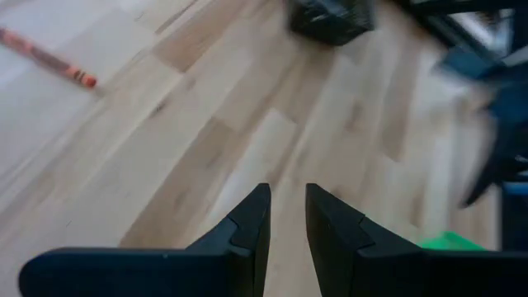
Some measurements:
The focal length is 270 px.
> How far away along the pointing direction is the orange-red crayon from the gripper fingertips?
roughly 12.6cm
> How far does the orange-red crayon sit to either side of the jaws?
left: 20.6cm
